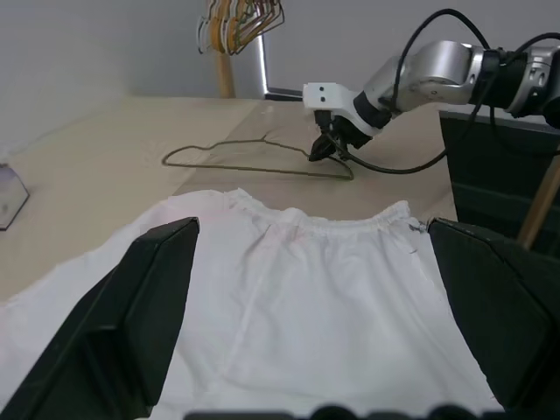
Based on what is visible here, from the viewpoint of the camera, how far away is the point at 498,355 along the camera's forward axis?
7.2cm

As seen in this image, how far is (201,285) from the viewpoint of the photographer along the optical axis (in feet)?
1.094

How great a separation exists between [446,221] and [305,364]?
0.210 metres

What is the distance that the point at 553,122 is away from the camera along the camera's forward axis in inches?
13.41

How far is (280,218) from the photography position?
408 millimetres

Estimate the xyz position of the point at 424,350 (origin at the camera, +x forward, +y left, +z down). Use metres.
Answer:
(0.270, -0.116, 0.111)

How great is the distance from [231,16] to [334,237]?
0.564 meters

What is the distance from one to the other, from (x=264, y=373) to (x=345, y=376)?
62 mm

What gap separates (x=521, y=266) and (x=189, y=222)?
0.264 feet

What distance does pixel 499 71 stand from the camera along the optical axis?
0.342 meters

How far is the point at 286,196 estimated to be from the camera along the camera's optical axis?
0.479 meters

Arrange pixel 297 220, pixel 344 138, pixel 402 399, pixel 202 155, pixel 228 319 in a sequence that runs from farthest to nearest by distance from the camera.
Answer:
pixel 202 155, pixel 344 138, pixel 297 220, pixel 228 319, pixel 402 399

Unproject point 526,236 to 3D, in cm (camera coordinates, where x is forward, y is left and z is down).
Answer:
(85.3, -62.5, 6.5)

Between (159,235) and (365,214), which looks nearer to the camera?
(159,235)

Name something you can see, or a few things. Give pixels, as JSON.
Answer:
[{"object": "thin wire hanger", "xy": [263, 169]}]

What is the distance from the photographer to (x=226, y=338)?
28.9 centimetres

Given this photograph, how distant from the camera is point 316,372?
0.263 meters

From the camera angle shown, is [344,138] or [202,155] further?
[202,155]
